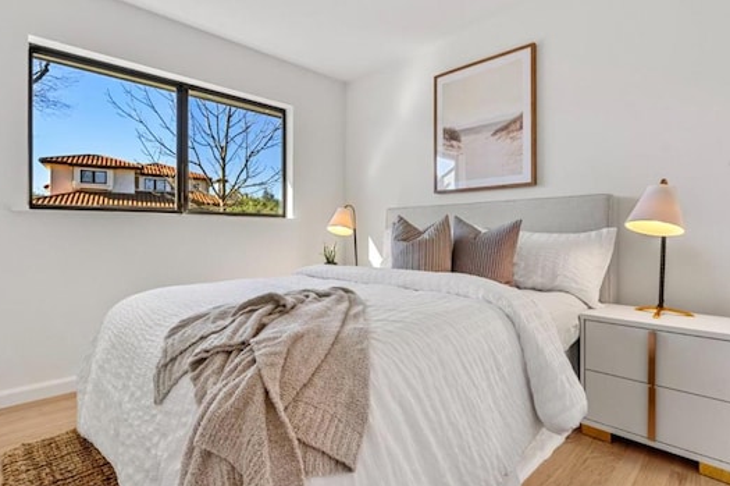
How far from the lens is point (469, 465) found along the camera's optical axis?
3.76ft

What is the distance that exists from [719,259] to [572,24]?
1.62 meters

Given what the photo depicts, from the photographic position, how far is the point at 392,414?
0.98m

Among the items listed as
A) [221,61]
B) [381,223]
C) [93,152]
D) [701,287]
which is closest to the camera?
[701,287]

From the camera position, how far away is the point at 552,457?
1839 mm

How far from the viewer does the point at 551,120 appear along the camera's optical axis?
8.85 feet

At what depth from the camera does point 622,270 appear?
2.40 meters

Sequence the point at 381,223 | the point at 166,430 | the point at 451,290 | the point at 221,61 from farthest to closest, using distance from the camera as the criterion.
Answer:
the point at 381,223 > the point at 221,61 > the point at 451,290 > the point at 166,430

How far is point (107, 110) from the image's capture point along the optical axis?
282cm

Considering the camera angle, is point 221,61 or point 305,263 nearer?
point 221,61

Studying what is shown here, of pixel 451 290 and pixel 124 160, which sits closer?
pixel 451 290

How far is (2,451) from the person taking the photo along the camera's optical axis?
5.99 ft

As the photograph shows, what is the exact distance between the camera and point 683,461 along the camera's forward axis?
1.81 m

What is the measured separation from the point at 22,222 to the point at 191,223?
101cm

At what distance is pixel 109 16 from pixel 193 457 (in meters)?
3.02

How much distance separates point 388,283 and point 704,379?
53.5 inches

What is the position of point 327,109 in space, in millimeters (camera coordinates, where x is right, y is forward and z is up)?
(-380, 4040, 1333)

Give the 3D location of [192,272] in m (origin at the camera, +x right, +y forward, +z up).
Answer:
(-1.33, 3.11, -0.22)

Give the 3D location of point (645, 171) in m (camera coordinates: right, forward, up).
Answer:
(1.57, 2.31, 0.40)

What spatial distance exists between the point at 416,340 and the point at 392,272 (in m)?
0.87

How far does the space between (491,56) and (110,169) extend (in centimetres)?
284

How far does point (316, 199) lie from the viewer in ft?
13.0

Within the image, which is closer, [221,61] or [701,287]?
[701,287]
